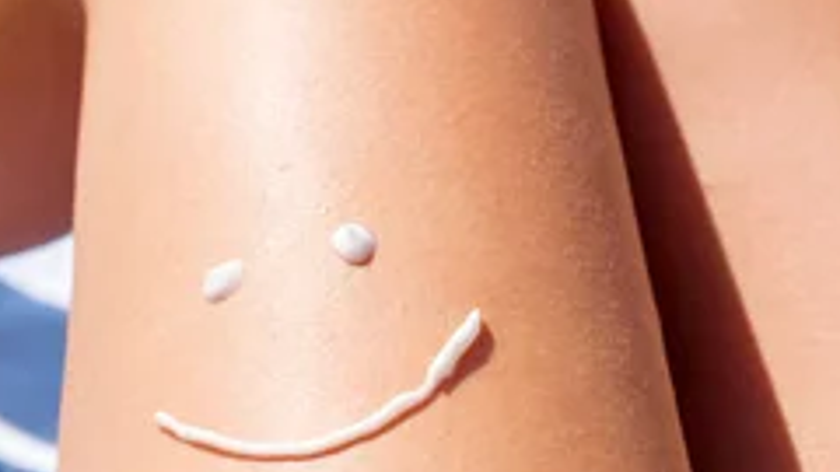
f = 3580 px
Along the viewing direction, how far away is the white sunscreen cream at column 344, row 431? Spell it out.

Eighty-three centimetres.

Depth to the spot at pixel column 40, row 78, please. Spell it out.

One hundred four centimetres.

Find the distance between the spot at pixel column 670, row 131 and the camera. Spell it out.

Ninety-seven centimetres.

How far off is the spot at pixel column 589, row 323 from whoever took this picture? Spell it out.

Eighty-six centimetres.

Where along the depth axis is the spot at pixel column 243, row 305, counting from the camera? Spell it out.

Eighty-six centimetres.

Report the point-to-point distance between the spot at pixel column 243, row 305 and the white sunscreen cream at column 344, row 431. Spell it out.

Four centimetres.

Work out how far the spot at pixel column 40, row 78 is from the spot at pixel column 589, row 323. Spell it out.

Twenty-three centimetres.

